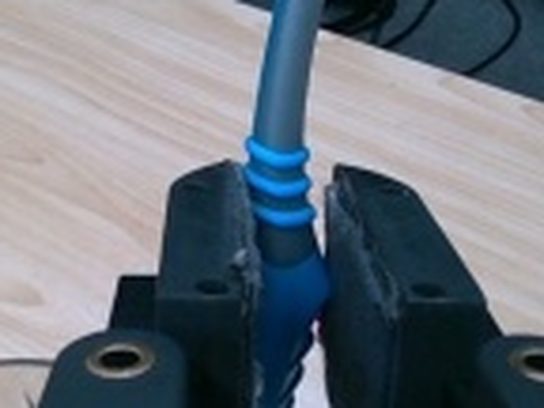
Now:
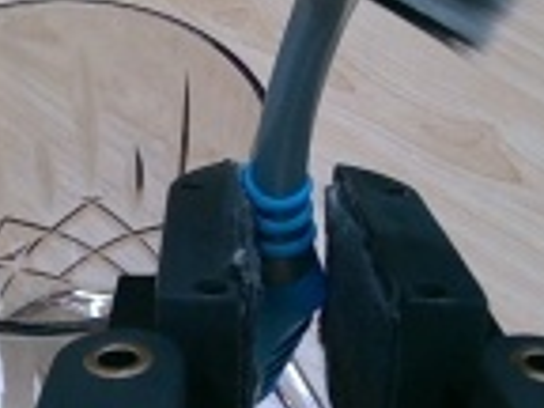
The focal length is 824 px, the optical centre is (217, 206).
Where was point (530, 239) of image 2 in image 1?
out of view
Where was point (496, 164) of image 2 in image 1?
hidden
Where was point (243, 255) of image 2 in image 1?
on the gripper
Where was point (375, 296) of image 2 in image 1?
on the gripper
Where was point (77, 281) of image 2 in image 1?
out of view
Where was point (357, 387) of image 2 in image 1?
on the gripper
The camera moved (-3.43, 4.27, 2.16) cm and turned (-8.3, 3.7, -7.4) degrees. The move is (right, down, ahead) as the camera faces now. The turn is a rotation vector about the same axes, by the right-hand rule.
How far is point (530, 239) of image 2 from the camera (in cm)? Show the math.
In image 1: out of view, so can't triangulate
Depth ≈ 26.4 cm
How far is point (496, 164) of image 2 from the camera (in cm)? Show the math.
In image 1: hidden, so can't triangulate
Depth ≈ 28.4 cm
